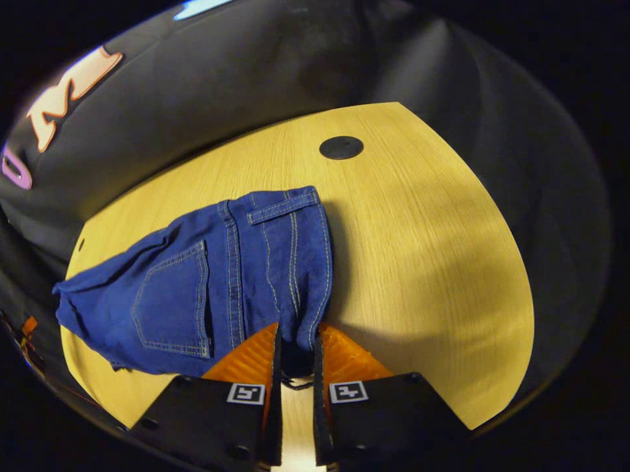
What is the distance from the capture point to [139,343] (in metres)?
0.13

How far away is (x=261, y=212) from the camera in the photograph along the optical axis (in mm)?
177

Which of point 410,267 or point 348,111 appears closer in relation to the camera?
point 410,267

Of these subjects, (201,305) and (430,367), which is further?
(201,305)

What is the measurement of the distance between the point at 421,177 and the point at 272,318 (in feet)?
0.66

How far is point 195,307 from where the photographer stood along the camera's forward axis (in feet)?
0.49

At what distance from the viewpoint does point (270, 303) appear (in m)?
0.14

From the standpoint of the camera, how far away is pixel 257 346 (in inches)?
3.88

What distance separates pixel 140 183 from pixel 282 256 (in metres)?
0.47

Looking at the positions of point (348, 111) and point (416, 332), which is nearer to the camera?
point (416, 332)

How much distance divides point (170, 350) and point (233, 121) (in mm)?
382

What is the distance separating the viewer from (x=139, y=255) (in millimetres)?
194

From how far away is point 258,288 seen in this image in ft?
0.50

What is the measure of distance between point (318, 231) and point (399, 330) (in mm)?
102

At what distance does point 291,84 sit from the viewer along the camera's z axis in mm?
248

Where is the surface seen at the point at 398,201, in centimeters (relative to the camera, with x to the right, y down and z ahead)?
(7.8, -3.6, 18.2)

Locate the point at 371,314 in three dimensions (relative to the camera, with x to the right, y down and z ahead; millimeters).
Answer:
(42, 64, 137)

